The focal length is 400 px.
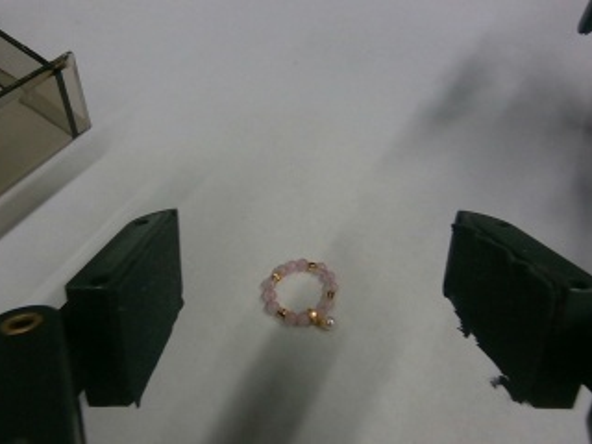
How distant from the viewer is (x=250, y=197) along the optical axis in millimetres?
169

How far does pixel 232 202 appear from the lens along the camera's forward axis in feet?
0.543

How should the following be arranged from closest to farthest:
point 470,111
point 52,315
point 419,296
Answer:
point 52,315
point 419,296
point 470,111

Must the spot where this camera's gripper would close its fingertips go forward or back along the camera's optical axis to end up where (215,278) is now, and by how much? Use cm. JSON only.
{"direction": "forward", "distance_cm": 3.4}

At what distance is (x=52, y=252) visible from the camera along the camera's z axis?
0.458 ft

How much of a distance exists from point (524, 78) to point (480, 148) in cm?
7.8

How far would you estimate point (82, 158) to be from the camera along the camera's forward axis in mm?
161

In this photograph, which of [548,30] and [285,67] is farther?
[548,30]

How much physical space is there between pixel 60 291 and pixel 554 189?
0.746 ft

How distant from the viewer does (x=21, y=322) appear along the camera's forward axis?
2.52 inches

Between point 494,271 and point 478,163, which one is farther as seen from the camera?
point 478,163

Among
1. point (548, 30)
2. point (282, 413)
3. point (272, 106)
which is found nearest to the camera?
point (282, 413)

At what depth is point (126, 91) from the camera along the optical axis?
7.25 inches

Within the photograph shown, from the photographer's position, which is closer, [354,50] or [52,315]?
[52,315]

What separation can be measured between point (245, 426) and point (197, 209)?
0.081m

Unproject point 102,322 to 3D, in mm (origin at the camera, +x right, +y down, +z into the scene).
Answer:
(-33, 17, 66)

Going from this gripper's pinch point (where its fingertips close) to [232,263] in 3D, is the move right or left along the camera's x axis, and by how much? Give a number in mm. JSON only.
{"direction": "left", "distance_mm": 29}

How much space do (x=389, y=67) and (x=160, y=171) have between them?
144 millimetres

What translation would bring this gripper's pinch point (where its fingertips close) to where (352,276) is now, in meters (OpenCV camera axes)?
(0.018, 0.014, 0.046)

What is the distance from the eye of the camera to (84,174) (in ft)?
0.518

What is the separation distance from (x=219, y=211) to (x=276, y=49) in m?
0.110

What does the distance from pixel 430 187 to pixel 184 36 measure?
150mm

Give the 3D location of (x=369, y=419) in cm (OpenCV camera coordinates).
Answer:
(2.4, 6.6, 13.5)

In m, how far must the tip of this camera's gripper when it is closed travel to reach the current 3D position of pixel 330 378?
0.053

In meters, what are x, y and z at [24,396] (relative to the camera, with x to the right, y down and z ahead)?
(-0.035, 0.022, 0.049)

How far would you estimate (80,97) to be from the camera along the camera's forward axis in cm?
11.8

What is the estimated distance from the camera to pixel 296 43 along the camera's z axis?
0.226 metres
